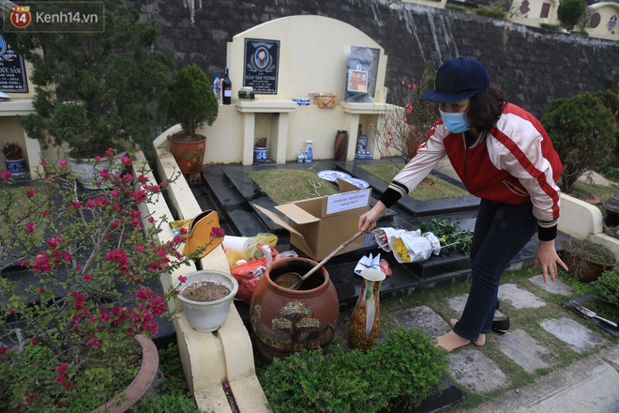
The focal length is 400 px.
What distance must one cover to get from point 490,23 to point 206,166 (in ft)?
37.2

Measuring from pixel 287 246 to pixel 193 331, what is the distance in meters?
1.55

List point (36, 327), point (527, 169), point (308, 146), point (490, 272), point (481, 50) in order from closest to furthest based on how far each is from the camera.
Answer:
point (36, 327) < point (527, 169) < point (490, 272) < point (308, 146) < point (481, 50)

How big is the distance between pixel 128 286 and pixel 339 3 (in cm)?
938

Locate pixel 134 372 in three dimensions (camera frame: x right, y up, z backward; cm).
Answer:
(-89, -84, -202)

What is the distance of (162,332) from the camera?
8.55 ft

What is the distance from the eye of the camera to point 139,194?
2037 millimetres

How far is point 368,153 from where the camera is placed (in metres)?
6.93

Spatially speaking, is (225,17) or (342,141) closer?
(342,141)

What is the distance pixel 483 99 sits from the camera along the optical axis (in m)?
2.02

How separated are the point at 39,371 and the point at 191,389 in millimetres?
911

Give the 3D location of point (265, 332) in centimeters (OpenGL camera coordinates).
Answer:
(-26, -76, -240)

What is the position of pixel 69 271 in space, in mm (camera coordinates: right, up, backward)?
(-1061, -288, -1764)

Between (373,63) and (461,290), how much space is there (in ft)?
13.7

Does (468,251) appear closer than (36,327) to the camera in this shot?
No

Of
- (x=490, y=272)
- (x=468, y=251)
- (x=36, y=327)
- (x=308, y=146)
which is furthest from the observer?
(x=308, y=146)

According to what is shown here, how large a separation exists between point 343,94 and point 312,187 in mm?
2279

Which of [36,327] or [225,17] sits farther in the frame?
[225,17]

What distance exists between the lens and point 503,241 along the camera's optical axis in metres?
2.42

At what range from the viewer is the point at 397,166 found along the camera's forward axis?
6008 mm

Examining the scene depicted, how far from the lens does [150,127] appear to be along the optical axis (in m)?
4.55

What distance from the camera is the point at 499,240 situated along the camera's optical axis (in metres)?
2.43

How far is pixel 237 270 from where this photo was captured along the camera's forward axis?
9.71 ft
